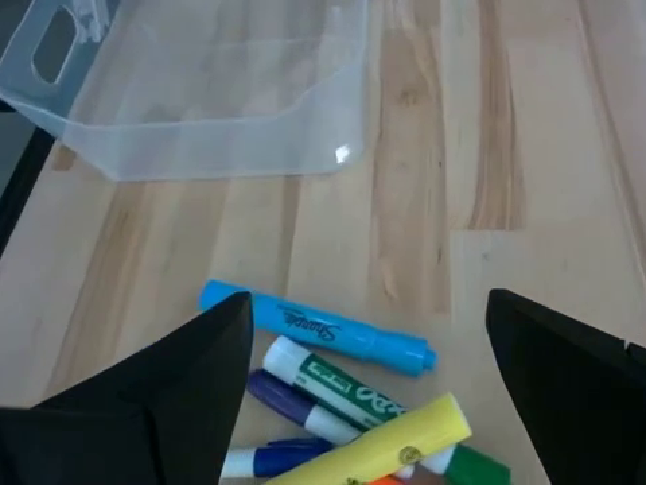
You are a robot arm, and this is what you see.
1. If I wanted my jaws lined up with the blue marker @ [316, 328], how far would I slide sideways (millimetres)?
22 millimetres to the left
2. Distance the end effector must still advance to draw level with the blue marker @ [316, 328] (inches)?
3.4 inches
